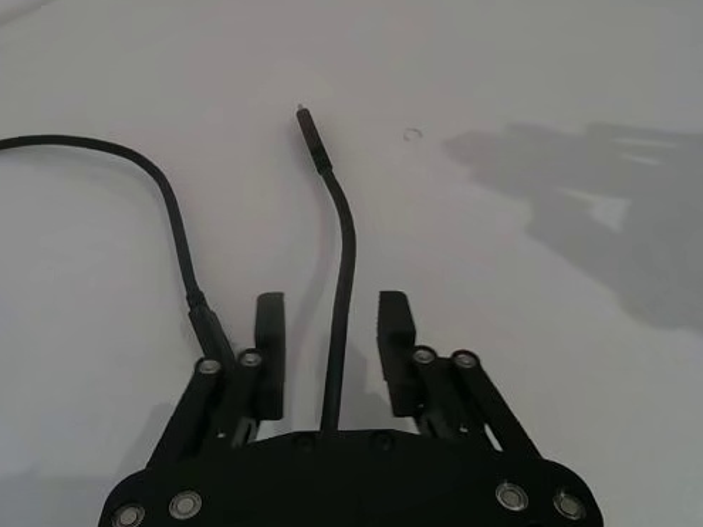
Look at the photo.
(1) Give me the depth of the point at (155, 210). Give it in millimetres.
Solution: About 222 millimetres.
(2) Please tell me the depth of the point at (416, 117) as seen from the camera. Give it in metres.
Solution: About 0.25 metres.
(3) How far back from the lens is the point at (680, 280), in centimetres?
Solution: About 19 centimetres.
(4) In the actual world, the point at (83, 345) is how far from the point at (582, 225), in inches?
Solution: About 7 inches.
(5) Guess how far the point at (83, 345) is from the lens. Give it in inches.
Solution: About 7 inches.
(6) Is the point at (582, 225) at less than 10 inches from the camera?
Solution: Yes.
